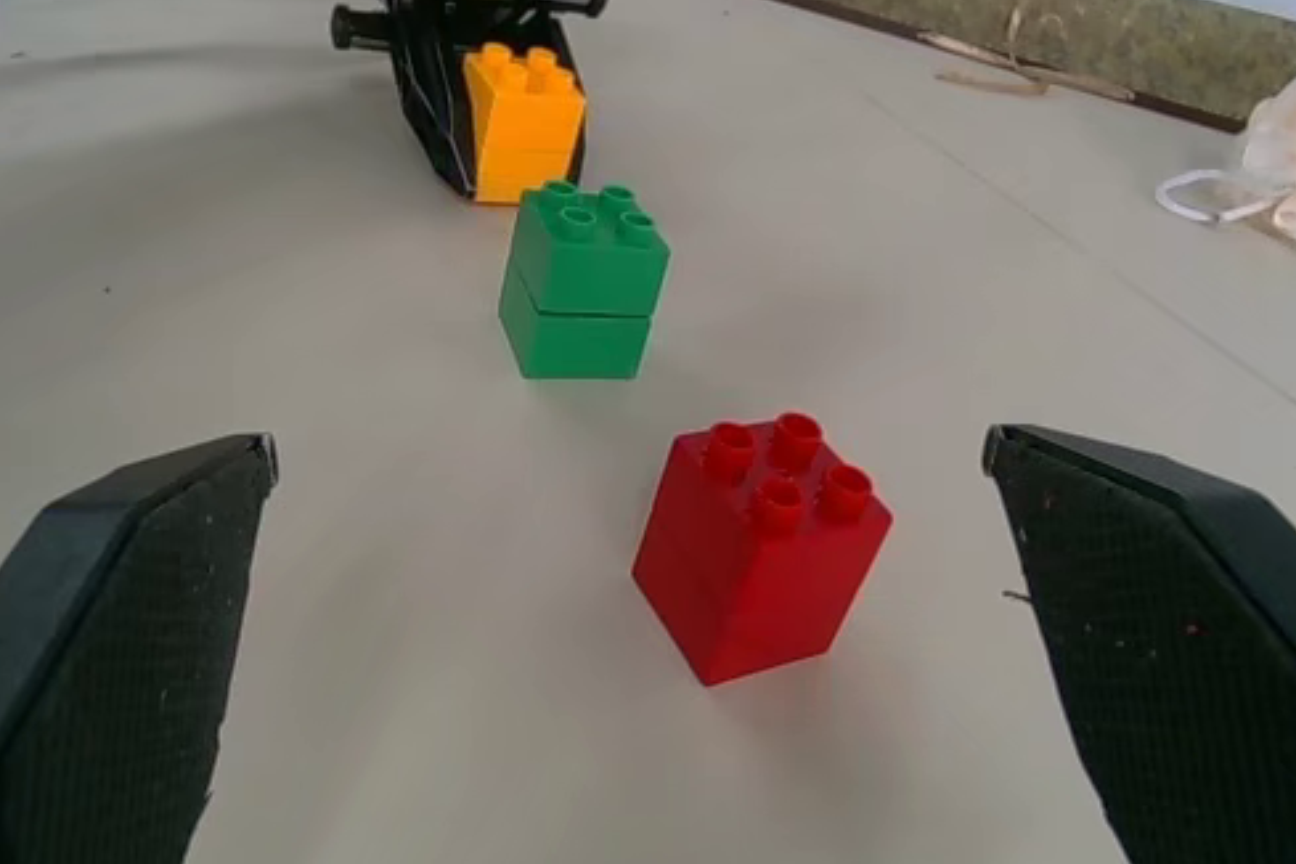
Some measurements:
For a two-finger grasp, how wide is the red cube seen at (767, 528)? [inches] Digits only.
1.9
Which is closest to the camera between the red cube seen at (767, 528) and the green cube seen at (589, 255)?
red cube
